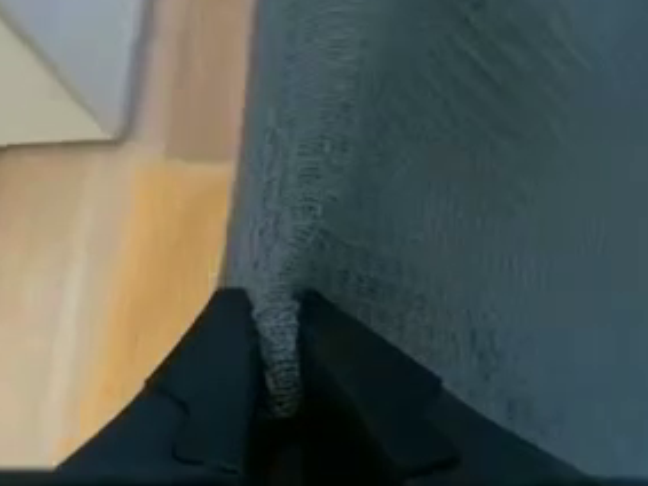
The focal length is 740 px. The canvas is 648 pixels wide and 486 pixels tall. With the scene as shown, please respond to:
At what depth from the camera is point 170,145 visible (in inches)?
16.17

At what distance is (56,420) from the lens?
1.193ft

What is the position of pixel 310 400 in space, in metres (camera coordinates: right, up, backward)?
(-0.002, -0.017, -0.085)

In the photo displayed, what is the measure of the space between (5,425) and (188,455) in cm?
35.2

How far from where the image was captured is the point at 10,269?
1.318ft

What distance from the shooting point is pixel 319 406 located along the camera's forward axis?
81 mm

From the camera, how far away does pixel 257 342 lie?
0.088 metres

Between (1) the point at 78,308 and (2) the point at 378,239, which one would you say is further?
(1) the point at 78,308

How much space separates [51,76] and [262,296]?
290 millimetres

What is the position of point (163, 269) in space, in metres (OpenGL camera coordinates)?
(-0.085, -0.014, -0.384)

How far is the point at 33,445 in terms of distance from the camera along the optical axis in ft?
1.183

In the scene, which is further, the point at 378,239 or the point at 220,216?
the point at 220,216

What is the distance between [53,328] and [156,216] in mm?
82

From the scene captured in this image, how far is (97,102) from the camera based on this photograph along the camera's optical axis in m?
0.384

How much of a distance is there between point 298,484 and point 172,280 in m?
0.298

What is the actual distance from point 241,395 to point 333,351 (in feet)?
0.048

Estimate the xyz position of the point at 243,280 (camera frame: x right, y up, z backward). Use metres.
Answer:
(-0.011, -0.005, -0.102)

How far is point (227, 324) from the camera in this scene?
91 millimetres

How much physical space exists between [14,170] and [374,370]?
40.1cm

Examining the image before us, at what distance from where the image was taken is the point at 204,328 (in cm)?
8.9
